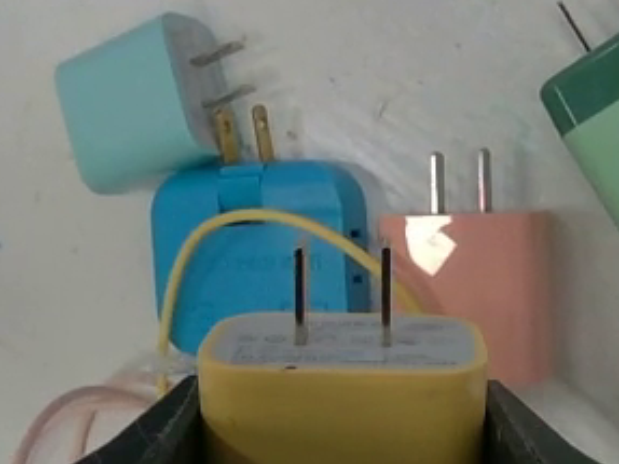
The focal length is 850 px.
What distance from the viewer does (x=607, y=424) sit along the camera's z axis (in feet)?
0.699

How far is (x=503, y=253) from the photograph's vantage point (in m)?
0.198

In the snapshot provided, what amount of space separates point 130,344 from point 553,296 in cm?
14.3

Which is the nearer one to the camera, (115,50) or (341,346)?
(341,346)

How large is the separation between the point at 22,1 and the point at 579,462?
26.1 cm

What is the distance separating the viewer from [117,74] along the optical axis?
247 mm

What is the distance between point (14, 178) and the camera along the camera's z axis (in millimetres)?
306

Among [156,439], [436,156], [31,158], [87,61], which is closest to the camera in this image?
[156,439]

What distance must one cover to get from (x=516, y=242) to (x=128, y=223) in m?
0.138

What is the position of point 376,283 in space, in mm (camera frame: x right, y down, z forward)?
(19, 15, 239)

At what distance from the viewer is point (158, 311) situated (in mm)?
260

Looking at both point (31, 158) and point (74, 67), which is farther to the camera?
point (31, 158)

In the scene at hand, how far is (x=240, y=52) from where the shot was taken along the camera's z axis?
0.850ft

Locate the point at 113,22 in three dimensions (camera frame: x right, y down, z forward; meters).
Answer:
(-0.063, -0.067, 0.281)

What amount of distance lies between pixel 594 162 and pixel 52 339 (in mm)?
200

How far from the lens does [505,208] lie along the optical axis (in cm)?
22.3

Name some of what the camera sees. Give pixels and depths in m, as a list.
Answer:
- yellow charger [341,434]: 0.117 m

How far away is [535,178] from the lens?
0.219 meters
